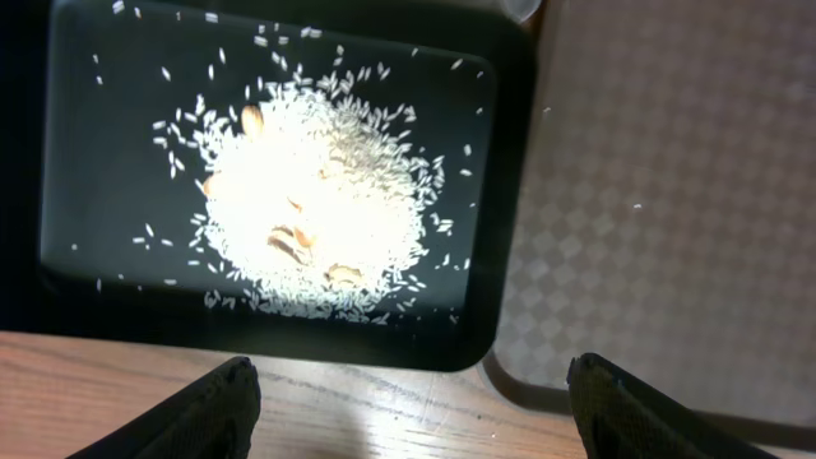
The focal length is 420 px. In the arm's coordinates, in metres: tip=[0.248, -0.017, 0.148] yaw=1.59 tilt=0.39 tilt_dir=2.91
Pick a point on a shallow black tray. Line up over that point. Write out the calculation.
Shallow black tray: pixel (52, 301)
Spot straight below the gripper: (383, 265)
Error right in the picture ≈ -0.187 m
Error up in the picture ≈ -0.019 m
Picture right, in the arm's axes = (cos(yaw), sin(yaw)) = (cos(1.59), sin(1.59)) = (-0.019, 1.000)
Picture up, in the arm's axes = (-sin(yaw), cos(yaw)) = (-1.000, -0.019)
Move = error right * picture right + error up * picture up = -0.187 * (-0.019, 1.000) + (-0.019) * (-1.000, -0.019) = (0.023, -0.187) m
Goal = tip + move = (0.248, -0.017) + (0.023, -0.187) = (0.271, -0.204) m
Length of the move = sqrt(0.023^2 + (-0.187)^2) = 0.188 m
Lined up before moving (within 0.02 m)? 0.188 >= 0.02, so no
